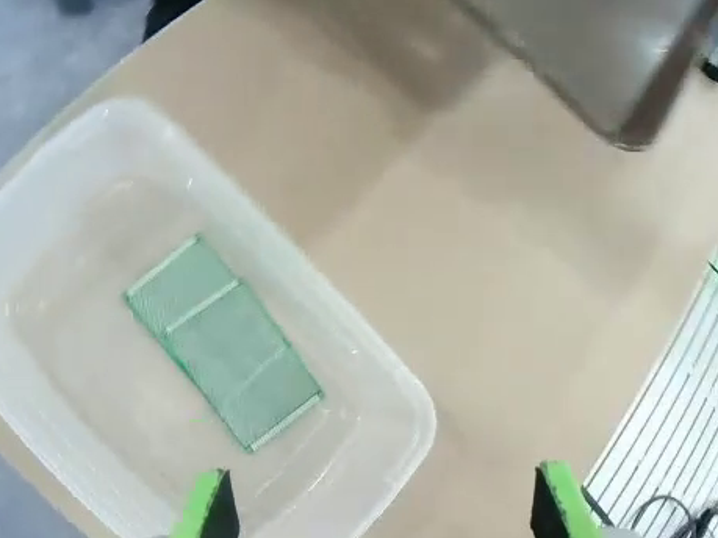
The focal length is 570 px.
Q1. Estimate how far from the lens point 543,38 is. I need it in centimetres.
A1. 34.6cm.

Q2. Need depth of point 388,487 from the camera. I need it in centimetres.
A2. 35.6cm.

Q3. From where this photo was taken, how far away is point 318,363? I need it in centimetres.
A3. 45.5cm.

